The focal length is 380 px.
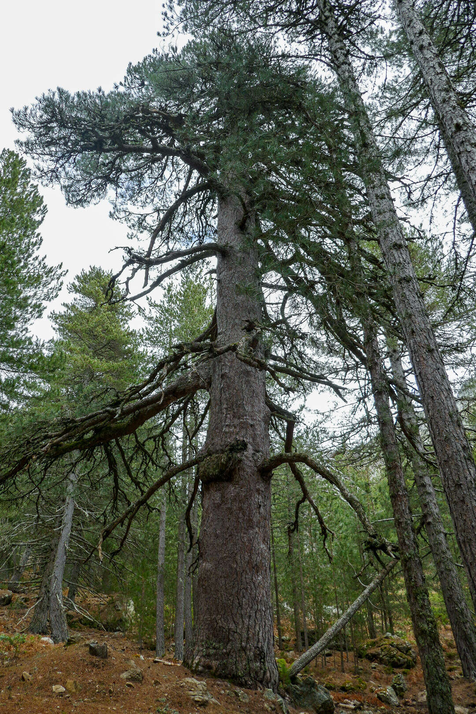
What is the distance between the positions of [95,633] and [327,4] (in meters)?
16.7

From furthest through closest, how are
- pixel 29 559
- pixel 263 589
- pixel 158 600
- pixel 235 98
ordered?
pixel 29 559 → pixel 158 600 → pixel 235 98 → pixel 263 589

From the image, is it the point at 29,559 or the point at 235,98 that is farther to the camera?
the point at 29,559

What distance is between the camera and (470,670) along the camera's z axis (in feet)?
20.4

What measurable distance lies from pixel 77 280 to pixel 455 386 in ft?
44.7

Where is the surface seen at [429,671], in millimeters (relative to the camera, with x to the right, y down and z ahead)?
(1614, 2660, 3182)

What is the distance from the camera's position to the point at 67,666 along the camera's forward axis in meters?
2.55

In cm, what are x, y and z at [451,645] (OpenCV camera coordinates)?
(820, 1108, 1446)

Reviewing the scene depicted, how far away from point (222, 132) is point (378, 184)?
2.67m

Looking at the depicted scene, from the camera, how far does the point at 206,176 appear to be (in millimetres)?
5910

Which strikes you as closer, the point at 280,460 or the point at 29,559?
the point at 280,460

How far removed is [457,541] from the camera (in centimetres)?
289

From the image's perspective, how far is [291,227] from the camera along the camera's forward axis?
389cm

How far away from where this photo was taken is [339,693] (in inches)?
300

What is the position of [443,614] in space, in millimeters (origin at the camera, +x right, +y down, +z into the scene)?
(9349, 11714, 17125)

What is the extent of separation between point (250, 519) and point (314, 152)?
3.55m

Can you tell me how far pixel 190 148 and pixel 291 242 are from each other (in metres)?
2.70

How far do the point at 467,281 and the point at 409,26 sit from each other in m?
3.25

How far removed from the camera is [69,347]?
12.6 metres

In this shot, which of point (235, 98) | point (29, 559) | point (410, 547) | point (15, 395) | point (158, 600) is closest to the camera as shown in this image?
point (410, 547)

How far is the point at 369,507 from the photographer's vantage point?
15.0 m

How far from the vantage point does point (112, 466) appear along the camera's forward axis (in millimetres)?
4105

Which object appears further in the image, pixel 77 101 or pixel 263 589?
pixel 77 101
